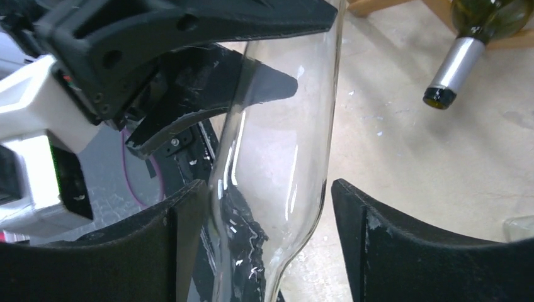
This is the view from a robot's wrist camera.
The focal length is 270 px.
How far forward until the jaws are level with the bottle at (488, 20)? 18.5 cm
Should the TCP slide left or right to align with the bottle at (488, 20)? right
